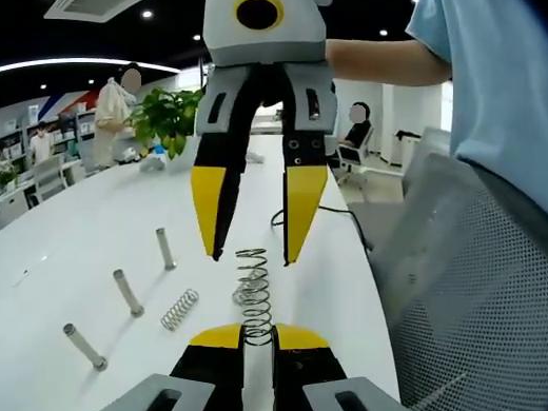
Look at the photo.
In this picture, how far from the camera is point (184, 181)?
0.638 meters
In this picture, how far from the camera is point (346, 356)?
0.152 meters
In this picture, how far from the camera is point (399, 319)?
0.207 meters
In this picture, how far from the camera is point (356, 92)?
4.443 meters
